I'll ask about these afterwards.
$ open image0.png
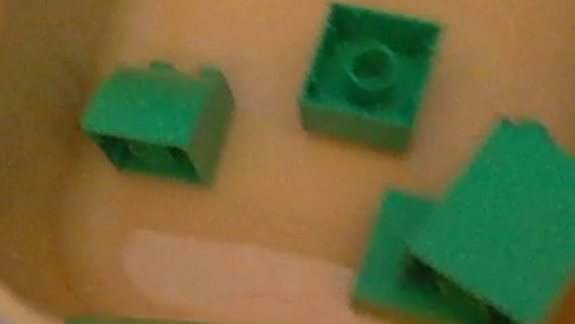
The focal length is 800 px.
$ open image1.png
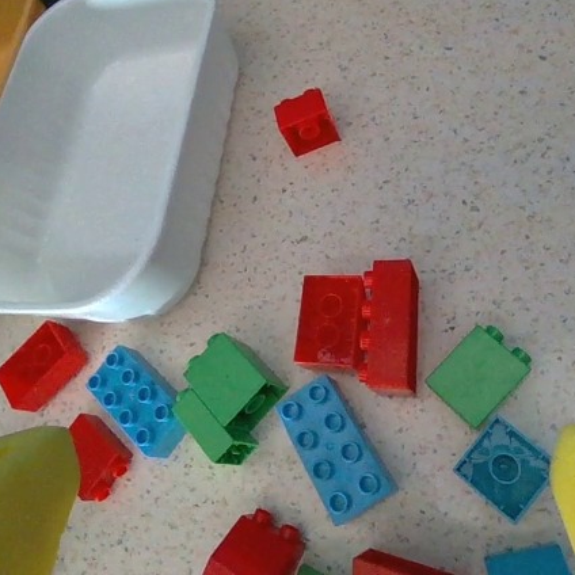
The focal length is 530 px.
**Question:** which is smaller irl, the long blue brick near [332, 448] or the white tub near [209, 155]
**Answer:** The long blue brick

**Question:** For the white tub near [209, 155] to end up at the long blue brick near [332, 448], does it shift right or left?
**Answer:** Right

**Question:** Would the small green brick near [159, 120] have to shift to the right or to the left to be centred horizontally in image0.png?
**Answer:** Right

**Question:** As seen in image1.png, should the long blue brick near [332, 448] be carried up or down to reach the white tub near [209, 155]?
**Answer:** Up

